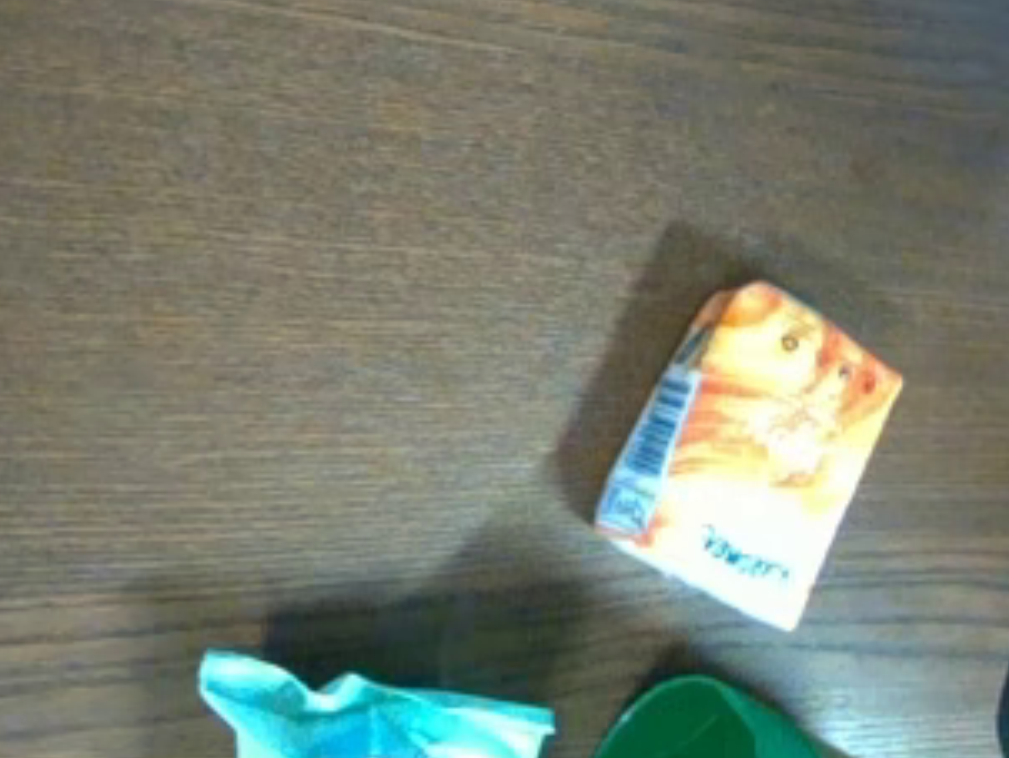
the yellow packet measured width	5.7 cm.
